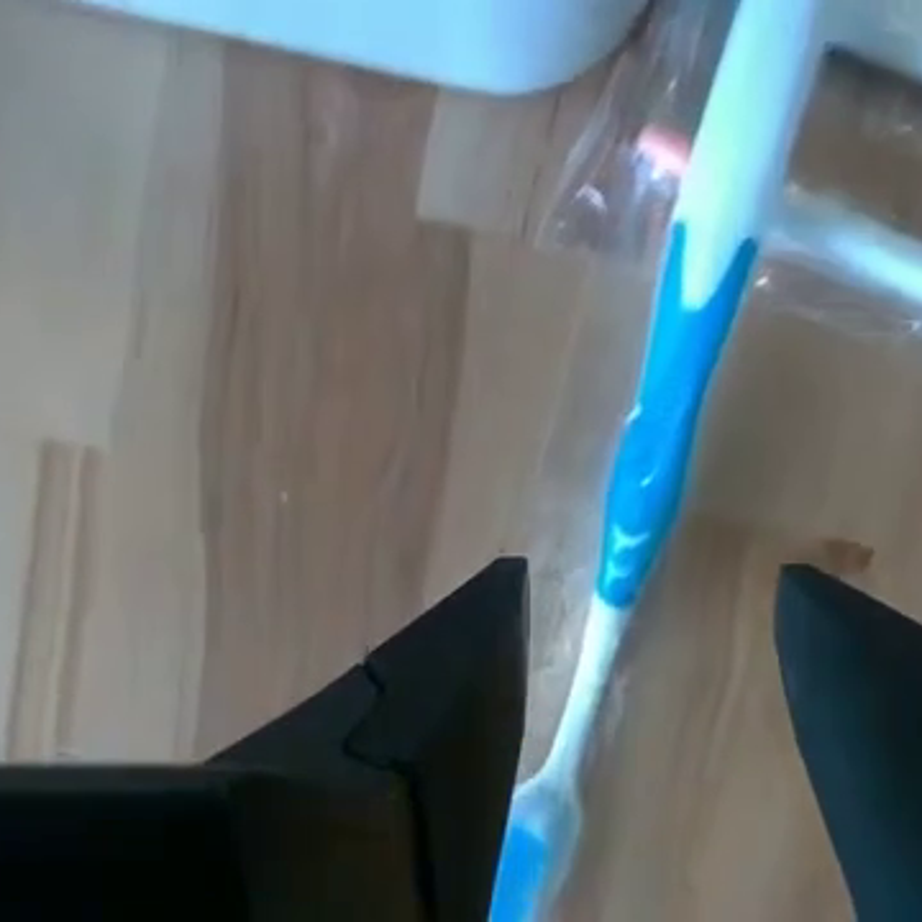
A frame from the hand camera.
- What planar move lines the claw up with the blue-and-white toothbrush @ x=667, y=439, no forward motion? [mm]
- right by 3 mm, up by 16 mm
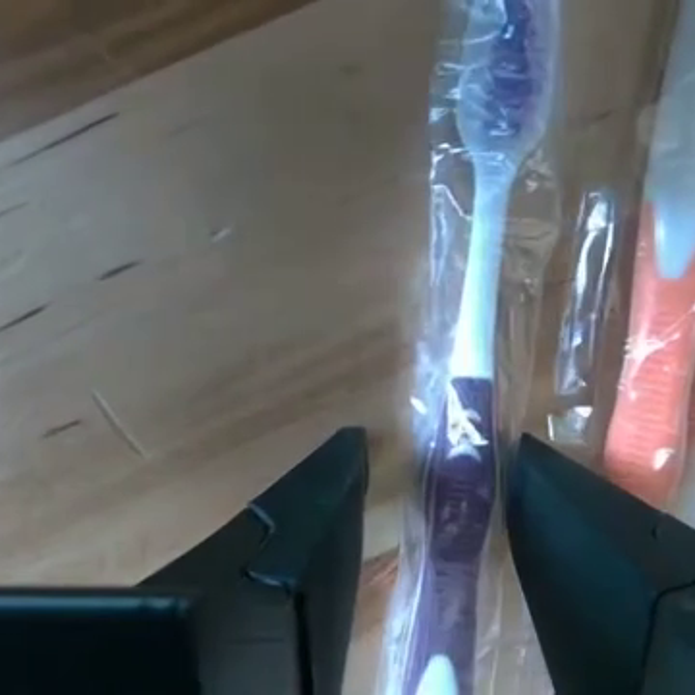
- What planar move lines the claw up with the purple-and-white toothbrush @ x=473, y=290, no forward motion? [mm]
- right by 6 mm, up by 31 mm
